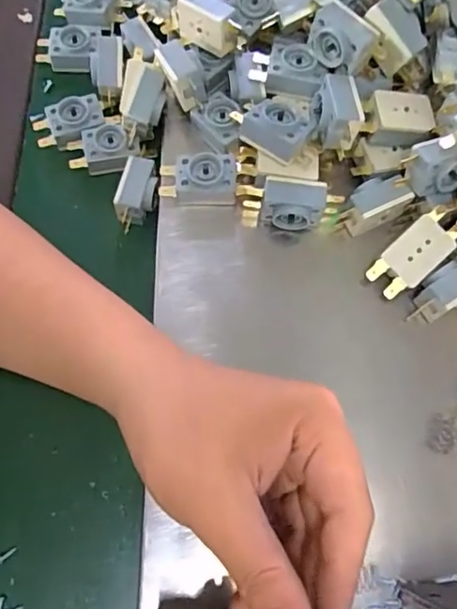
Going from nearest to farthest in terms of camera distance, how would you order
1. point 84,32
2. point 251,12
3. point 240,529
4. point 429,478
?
point 240,529
point 429,478
point 251,12
point 84,32

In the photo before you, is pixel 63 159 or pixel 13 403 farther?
pixel 63 159

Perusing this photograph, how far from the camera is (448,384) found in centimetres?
31.6

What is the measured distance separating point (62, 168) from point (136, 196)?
0.237 ft

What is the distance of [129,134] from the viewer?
350 millimetres

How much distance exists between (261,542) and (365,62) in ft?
0.88

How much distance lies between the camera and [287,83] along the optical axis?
1.095 feet

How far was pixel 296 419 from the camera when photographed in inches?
8.29

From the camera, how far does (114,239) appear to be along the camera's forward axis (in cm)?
36.2

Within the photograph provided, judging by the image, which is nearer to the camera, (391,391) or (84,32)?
(391,391)

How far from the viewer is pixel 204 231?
1.091 ft

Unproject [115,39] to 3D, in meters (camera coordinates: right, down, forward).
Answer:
(-0.079, -0.186, 0.370)

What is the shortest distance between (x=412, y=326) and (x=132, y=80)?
243mm

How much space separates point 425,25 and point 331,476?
270 millimetres

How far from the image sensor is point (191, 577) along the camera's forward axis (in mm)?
277

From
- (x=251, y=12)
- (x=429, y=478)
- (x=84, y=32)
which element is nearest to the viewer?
(x=429, y=478)

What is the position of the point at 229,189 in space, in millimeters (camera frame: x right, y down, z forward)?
(1, -71, 327)

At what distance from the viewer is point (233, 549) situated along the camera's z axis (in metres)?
0.20

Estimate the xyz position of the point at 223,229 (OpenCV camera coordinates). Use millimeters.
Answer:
(-3, -47, 335)

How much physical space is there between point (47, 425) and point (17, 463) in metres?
0.03

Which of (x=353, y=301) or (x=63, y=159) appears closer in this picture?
(x=353, y=301)

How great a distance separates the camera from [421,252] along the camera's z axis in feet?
1.02

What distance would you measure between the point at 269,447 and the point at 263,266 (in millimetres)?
142
